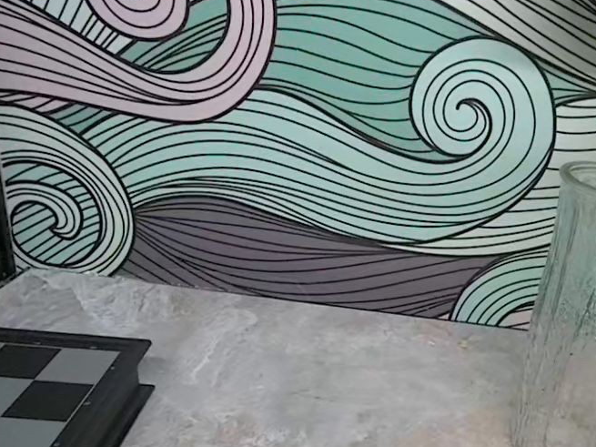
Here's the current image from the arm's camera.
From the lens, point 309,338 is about 55 cm away.
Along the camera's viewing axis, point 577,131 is 54 cm out.
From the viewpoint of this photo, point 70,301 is 63 cm away.
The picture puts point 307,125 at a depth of 60 cm.
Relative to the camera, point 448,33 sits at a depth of 54 cm.
